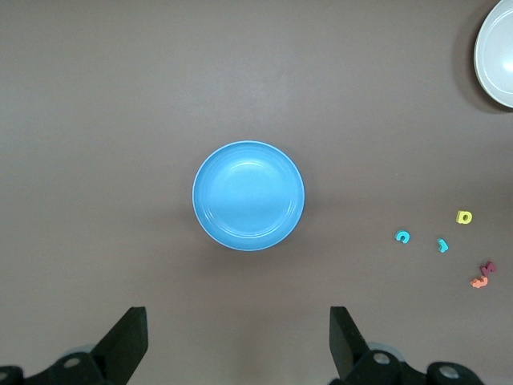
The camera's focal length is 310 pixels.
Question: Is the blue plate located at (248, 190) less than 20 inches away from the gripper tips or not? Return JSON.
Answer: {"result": true}

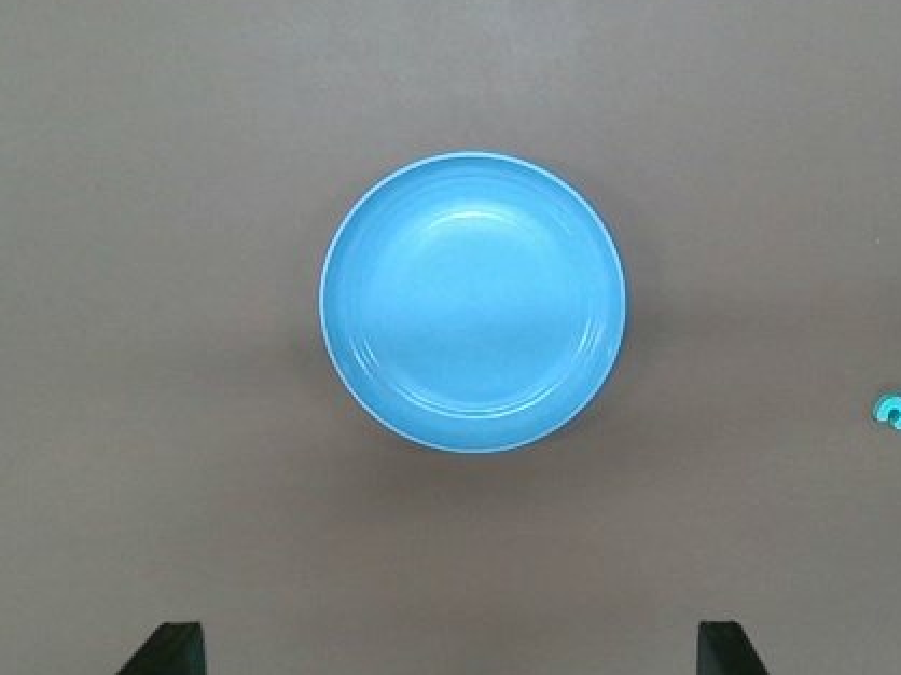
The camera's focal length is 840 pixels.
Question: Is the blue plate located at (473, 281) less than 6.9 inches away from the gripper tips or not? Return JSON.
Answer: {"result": false}

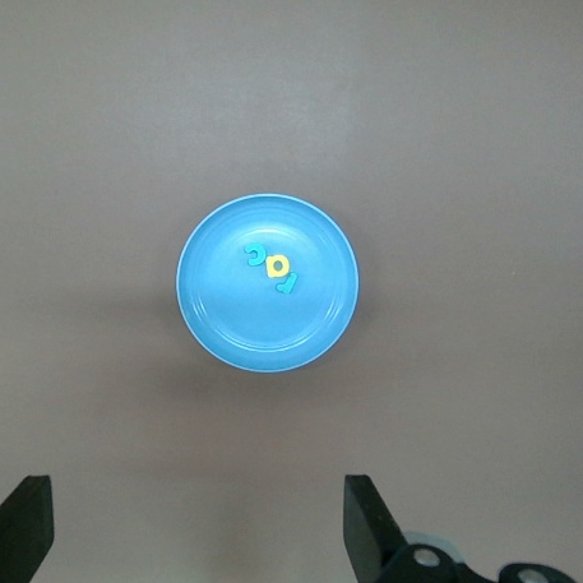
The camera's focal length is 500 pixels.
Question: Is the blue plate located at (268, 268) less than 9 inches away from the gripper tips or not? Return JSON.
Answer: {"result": false}

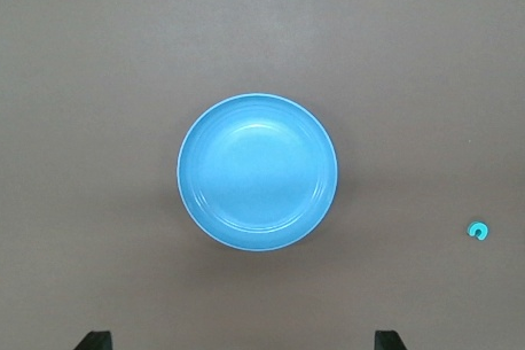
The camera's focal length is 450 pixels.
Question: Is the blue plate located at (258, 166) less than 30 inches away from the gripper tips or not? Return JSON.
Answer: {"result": true}

